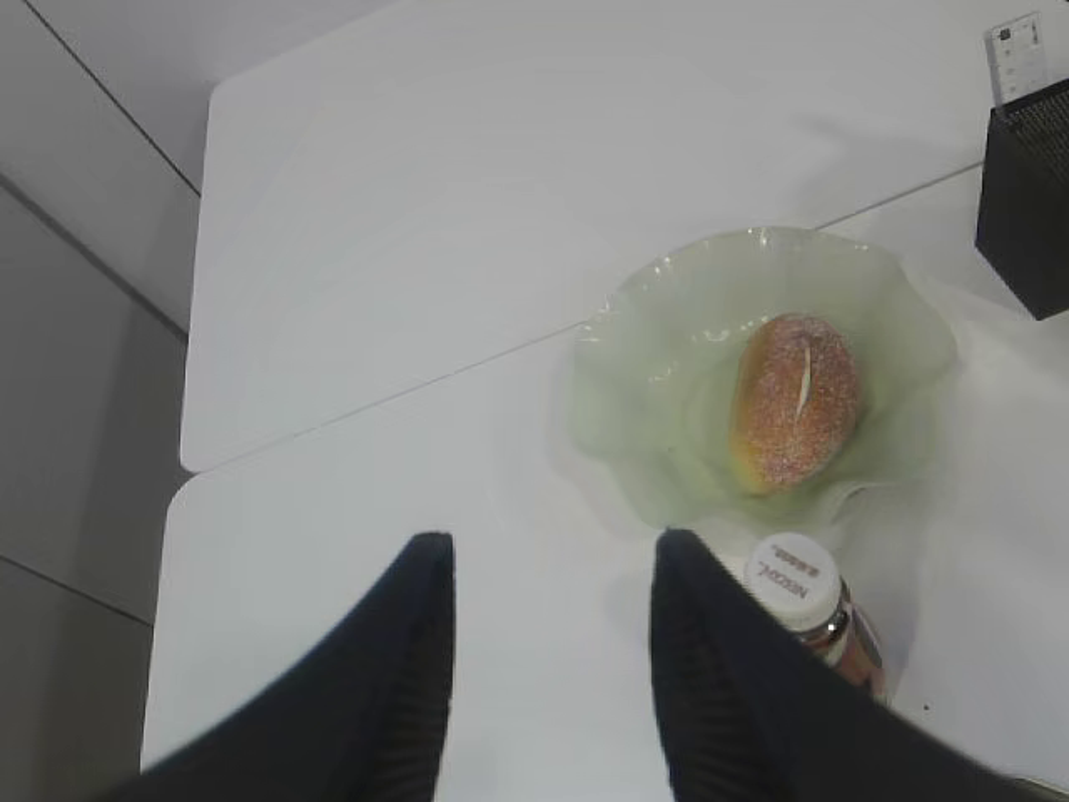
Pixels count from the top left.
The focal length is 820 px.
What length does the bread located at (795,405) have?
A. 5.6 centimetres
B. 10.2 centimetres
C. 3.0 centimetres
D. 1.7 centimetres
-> B. 10.2 centimetres
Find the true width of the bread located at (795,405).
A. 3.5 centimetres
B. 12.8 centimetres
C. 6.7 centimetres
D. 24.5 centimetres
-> C. 6.7 centimetres
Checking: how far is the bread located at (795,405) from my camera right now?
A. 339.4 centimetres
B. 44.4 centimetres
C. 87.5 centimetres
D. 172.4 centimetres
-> B. 44.4 centimetres
